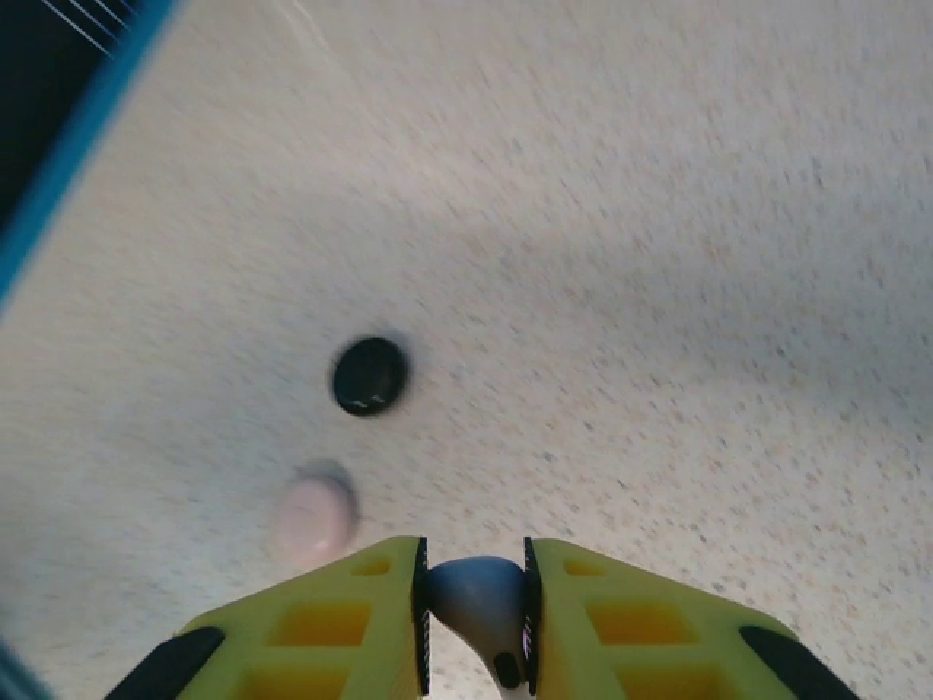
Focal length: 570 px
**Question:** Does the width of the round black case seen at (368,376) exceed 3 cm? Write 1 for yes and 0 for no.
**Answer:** 1

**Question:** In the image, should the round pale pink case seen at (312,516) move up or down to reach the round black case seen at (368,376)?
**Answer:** Up.

